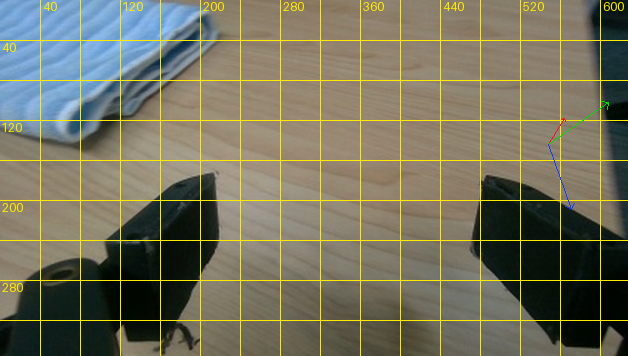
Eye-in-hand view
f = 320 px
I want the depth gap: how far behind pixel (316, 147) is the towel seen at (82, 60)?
2.7 centimeters
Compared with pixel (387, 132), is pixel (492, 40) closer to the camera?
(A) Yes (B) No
(B)
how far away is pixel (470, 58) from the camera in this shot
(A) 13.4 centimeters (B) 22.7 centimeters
(B)
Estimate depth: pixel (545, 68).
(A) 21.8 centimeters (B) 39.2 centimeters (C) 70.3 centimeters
(A)
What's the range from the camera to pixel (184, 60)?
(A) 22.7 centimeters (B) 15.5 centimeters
(A)
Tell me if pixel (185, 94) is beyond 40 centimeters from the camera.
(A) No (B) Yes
(A)
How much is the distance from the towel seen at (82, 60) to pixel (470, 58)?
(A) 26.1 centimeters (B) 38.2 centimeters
(A)
